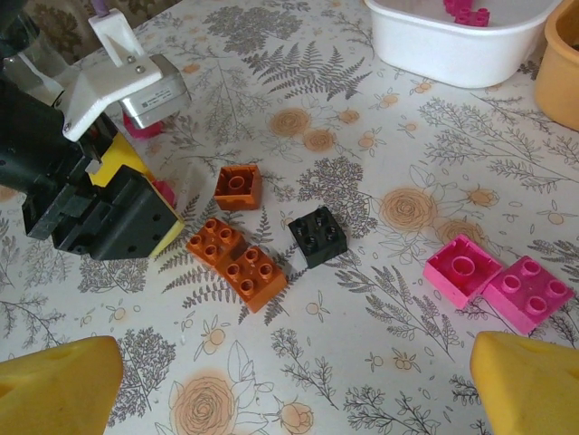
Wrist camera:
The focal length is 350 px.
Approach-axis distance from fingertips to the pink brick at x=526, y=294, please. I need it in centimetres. about 9.2 cm
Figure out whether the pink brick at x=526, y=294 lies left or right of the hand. right
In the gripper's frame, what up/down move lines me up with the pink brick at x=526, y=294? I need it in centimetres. 5.2 cm down
